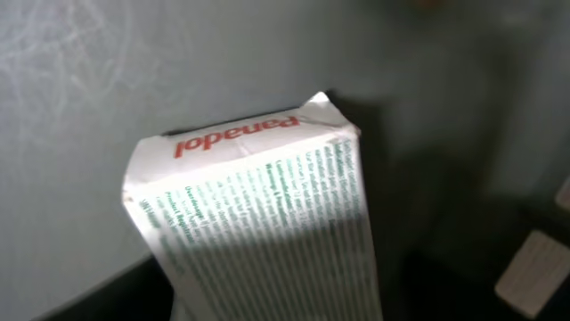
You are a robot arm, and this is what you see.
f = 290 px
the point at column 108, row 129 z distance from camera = 0.077 m
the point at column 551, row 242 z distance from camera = 0.089 m
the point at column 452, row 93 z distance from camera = 0.087 m
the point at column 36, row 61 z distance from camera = 0.069 m
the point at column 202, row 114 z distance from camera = 0.079 m
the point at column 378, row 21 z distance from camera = 0.076 m
